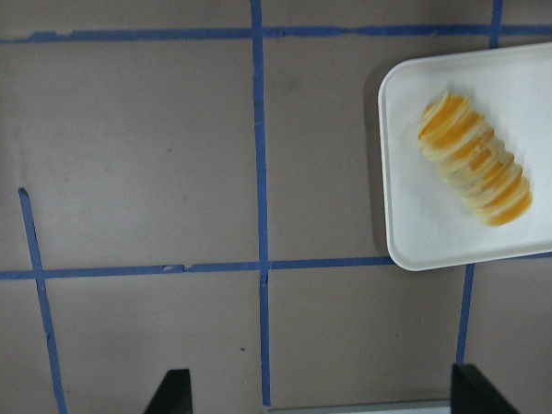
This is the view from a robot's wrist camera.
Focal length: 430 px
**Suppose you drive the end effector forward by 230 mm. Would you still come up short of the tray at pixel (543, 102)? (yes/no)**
Yes.

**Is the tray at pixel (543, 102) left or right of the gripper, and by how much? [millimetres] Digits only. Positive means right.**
256

